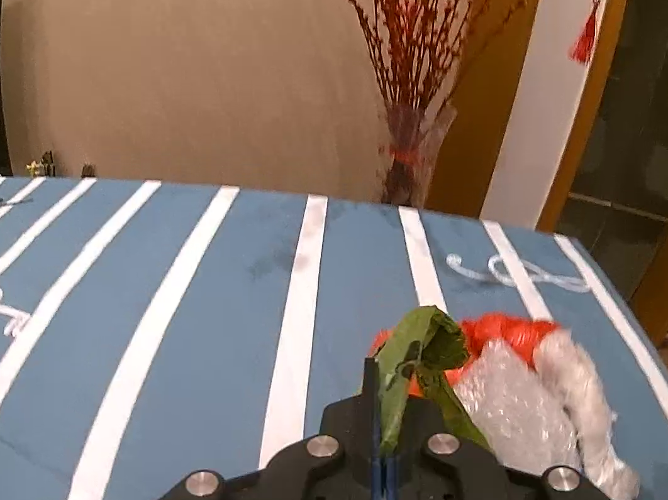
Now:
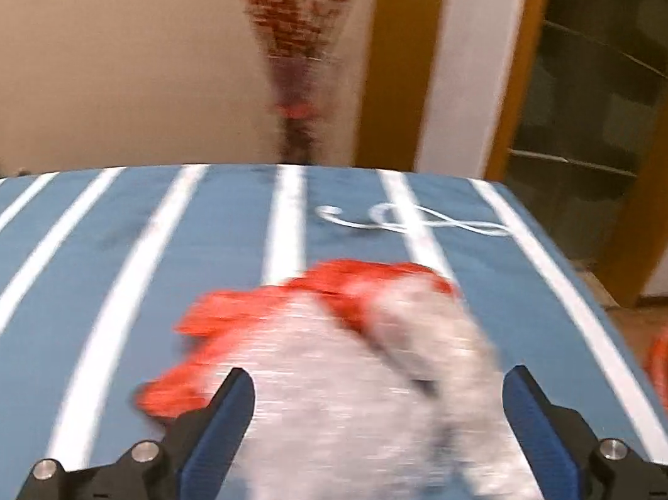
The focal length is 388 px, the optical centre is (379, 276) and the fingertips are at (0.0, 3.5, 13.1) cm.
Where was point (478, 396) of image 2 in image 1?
[597, 421]
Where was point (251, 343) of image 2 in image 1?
[475, 375]
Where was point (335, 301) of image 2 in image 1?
[512, 347]
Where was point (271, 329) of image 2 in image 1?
[486, 366]
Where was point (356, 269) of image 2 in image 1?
[514, 323]
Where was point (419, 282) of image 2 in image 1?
[567, 339]
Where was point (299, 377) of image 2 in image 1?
[514, 403]
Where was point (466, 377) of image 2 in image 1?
[591, 406]
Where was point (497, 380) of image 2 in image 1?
[605, 412]
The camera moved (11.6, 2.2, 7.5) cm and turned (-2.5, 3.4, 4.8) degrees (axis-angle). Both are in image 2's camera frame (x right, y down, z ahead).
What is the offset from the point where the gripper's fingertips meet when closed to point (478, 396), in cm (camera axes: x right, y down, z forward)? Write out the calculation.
In image 1: (597, 421)
Lens distortion: too large to triangulate
Estimated depth ~ 20.2 cm
Right of the camera ~ 5.5 cm
Down from the camera ~ 6.7 cm
From the fingertips = (right, down, depth) - fingertips = (5.5, 6.7, 20.2) - (0.0, 3.5, 13.1) = (5.5, 3.2, 7.1) cm
Between the fingers? no
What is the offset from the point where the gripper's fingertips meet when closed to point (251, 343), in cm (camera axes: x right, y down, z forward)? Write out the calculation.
In image 1: (475, 375)
Lens distortion: small
With the camera's turn undone = (475, 375) rotated by (2.5, -3.4, -4.8) degrees = (457, 349)
Shift in x = 457 - 251 = 206 px
Pixels from centre = 457 - 379 = 78 px
Depth = (focal length * move right - pixels from centre * move ahead) / shift = (388 * 11.6 - 78 * 7.5) / 206 = (4500.8 - 585) / 206 = 3915.8 / 206 = 19.0 cm
Right of the camera ~ -6.6 cm
Down from the camera ~ 3.5 cm
From the fingertips = (right, down, depth) - fingertips = (-6.6, 3.5, 19.0) - (0.0, 3.5, 13.1) = (-6.6, 0.0, 5.9) cm
Between the fingers? no
